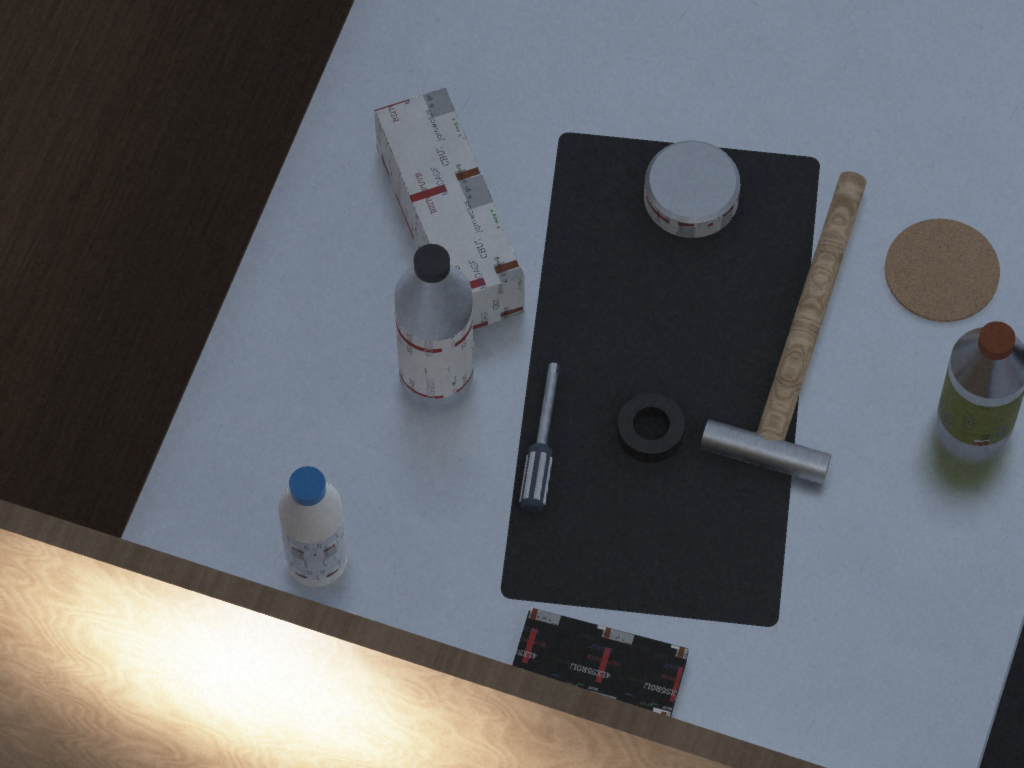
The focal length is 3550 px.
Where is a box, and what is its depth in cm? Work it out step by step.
Pixel: (449, 200)
Endpoints: (403, 101), (495, 321)
Size in the image = sqrt((495 - 403)**2 + (321 - 101)**2) = 238 px
Real size ~ 21.5 cm
Depth = focal length * real size / size in the image = 3550 * 21.5 / 238 = 320.7 cm
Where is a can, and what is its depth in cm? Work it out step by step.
Pixel: (691, 189)
Endpoints: (692, 141), (692, 237)
Size in the image = 237 - 141 = 96 px
Real size ~ 8.8 cm
Depth = focal length * real size / size in the image = 3550 * 8.8 / 96 = 325.4 cm
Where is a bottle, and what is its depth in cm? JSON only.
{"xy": [982, 388], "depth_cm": 298.1}
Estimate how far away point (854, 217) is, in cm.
316.5
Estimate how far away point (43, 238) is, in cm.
311.3
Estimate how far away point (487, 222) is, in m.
3.101
